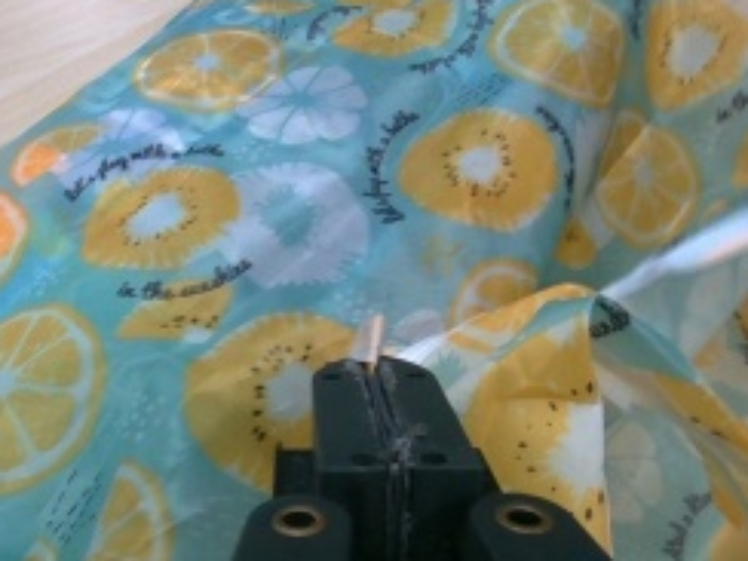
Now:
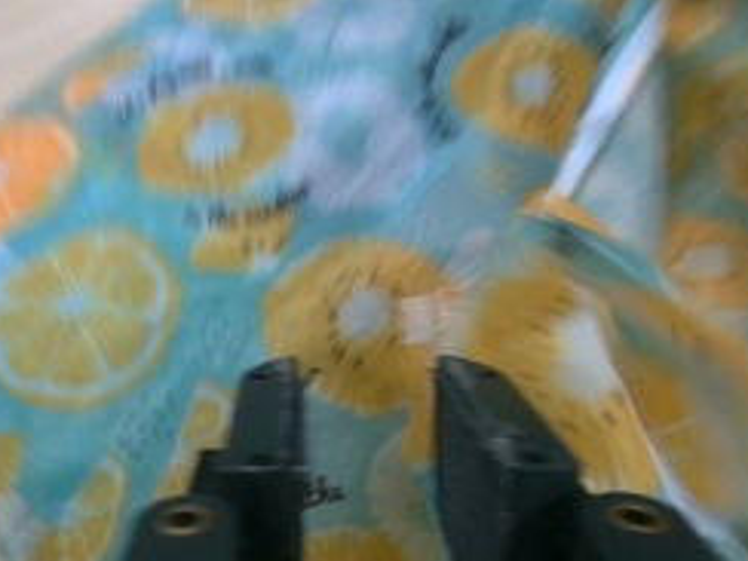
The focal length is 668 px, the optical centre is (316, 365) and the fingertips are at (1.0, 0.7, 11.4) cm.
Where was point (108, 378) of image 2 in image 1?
[35, 459]
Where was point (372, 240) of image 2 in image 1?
[308, 317]
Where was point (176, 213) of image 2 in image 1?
[113, 289]
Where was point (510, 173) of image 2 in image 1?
[459, 248]
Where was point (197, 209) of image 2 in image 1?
[134, 286]
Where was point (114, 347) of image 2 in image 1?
[41, 427]
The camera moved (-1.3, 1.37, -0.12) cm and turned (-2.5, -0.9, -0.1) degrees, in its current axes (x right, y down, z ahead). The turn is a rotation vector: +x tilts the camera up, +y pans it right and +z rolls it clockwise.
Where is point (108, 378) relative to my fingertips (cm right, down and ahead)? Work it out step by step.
Same point in image 1: (35, 459)
Lens distortion: small
With the camera's turn undone = (35, 459) rotated by (2.5, 0.9, 0.1) degrees = (49, 428)
Parallax in x = 49 - 108 = -59 px
Pixels from centre = 49 - 316 = -267 px
Depth = (focal length * move right - pixels from centre * move ahead) / parallax = (668 * (-1.3) - (-267) * (-0.12)) / (-59) = (-868.4 - 32.04) / (-59) = -900.44 / (-59) = 15.3 cm
Right of the camera = (x - centre x) * depth / focal length = (108 - 316) * 15.3 / 668 = -4.8 cm
Down from the camera = (y - centre y) * depth / focal length = (378 - 365) * 15.3 / 668 = 0.3 cm
Offset = (right, down, depth) - fingertips = (-4.8, 0.3, 15.3) - (1.0, 0.7, 11.4) = (-5.8, -0.4, 3.9) cm
Would closing now pinch that exact spot? no
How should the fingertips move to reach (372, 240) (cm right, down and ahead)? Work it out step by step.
Same point in image 1: (308, 317)
Lens distortion: small
With the camera's turn undone = (308, 317) rotated by (2.5, 0.9, 0.1) degrees = (319, 288)
Parallax in x = 319 - 372 = -53 px
Pixels from centre = 319 - 316 = 3 px
Depth = (focal length * move right - pixels from centre * move ahead) / parallax = (668 * (-1.3) - 3 * (-0.12)) / (-53) = (-868.4 - (-0.36)) / (-53) = -868.04 / (-53) = 16.4 cm
Right of the camera = (x - centre x) * depth / focal length = (372 - 316) * 16.4 / 668 = 1.4 cm
Down from the camera = (y - centre y) * depth / focal length = (240 - 365) * 16.4 / 668 = -3.1 cm
Offset = (right, down, depth) - fingertips = (1.4, -3.1, 16.4) - (1.0, 0.7, 11.4) = (0.4, -3.8, 5.0) cm
Would closing now pinch that exact spot? no
